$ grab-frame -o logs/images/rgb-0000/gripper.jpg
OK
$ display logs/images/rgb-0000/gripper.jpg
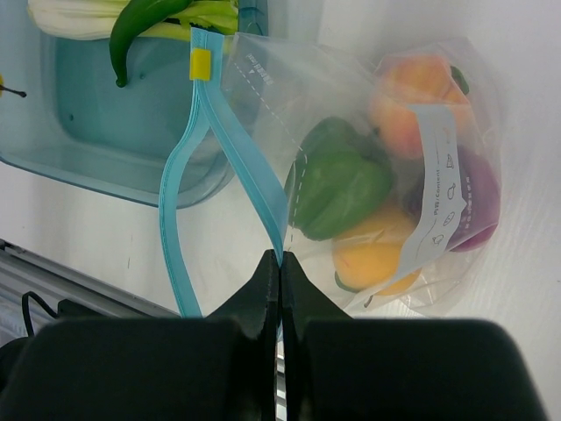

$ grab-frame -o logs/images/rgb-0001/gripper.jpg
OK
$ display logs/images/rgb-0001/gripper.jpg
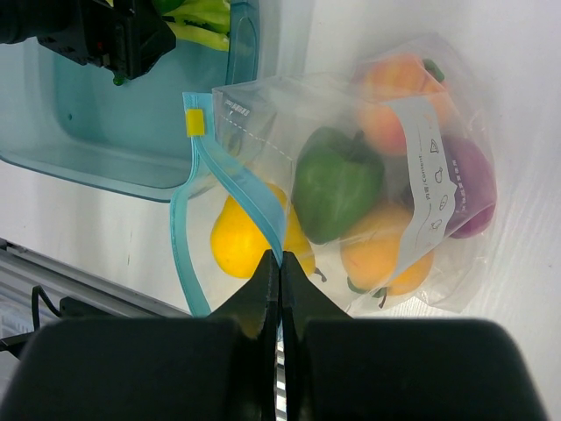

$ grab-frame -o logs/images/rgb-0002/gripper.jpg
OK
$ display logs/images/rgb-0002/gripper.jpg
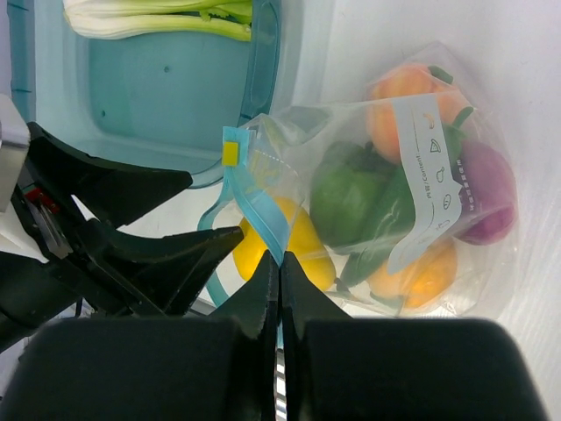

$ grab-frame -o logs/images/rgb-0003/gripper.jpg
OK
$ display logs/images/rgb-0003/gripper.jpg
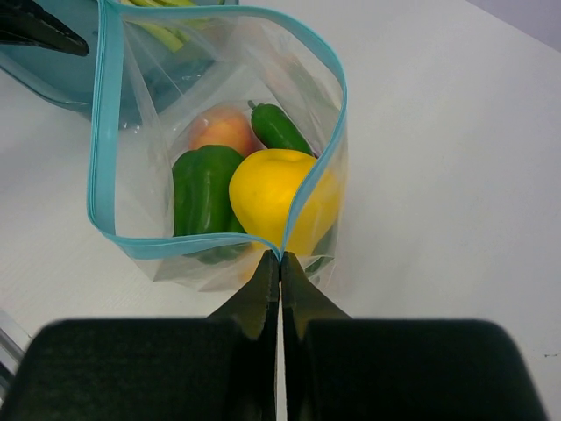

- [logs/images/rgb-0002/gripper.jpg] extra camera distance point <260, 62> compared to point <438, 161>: 7.5 cm
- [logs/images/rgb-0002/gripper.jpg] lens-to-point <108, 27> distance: 41.1 cm
